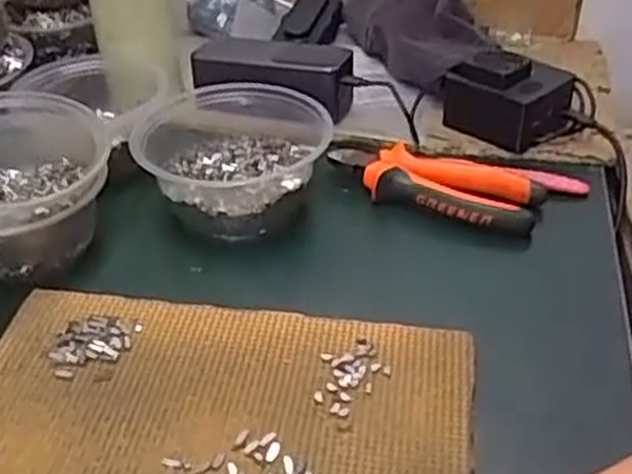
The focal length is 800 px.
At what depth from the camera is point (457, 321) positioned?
55.7cm

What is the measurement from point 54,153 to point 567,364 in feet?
1.240

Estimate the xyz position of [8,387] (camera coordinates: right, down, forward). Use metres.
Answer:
(-0.168, 0.082, 0.433)

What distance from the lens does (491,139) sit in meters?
0.627

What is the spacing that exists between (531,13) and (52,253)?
0.559m

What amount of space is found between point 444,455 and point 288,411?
8.1 cm

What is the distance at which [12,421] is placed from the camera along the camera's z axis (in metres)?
0.413

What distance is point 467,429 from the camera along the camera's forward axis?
0.408 meters

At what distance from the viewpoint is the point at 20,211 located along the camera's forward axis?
0.466m

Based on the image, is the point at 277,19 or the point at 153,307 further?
the point at 277,19

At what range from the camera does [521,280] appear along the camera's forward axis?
55.8 cm

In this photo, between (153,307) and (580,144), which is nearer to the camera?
(153,307)

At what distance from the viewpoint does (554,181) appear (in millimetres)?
576

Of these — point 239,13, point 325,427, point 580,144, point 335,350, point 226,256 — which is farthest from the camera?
point 239,13

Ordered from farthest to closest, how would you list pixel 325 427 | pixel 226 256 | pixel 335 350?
pixel 226 256
pixel 335 350
pixel 325 427

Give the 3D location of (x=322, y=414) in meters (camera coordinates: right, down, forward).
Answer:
(0.003, 0.091, 0.412)

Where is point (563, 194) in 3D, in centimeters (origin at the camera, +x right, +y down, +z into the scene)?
(17.5, -3.0, 57.7)

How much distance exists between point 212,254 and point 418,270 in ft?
0.470

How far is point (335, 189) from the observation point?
1.941ft

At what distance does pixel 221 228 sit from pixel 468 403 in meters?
0.215

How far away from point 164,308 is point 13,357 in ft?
0.295

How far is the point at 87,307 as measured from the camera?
1.579 ft

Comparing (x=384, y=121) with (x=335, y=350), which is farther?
(x=384, y=121)
